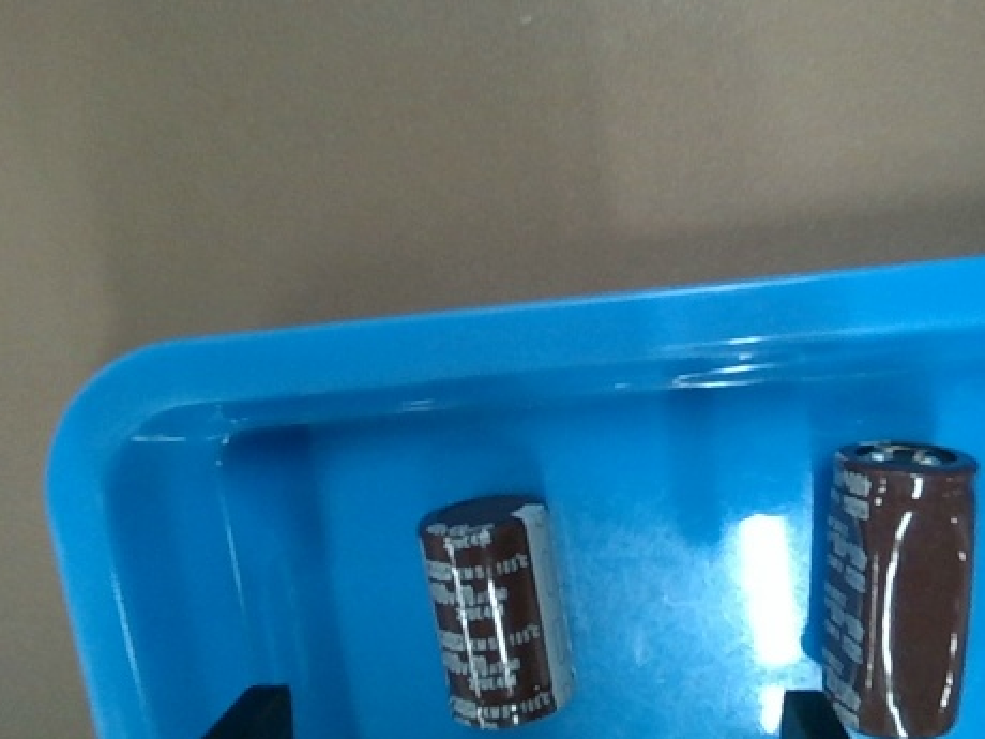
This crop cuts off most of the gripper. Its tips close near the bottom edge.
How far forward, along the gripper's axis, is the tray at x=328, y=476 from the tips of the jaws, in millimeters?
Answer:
42 mm
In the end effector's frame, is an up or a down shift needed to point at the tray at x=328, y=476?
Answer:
up
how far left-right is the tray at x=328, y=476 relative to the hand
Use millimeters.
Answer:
left by 53 mm
